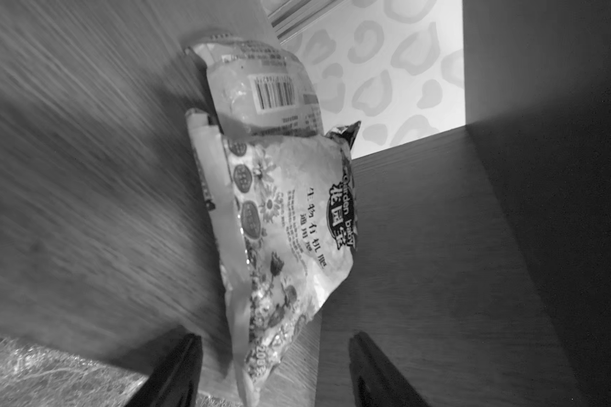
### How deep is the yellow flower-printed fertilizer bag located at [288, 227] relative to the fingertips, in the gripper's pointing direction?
1.5 inches.

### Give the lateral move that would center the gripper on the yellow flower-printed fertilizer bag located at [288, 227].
0.3 inches right.

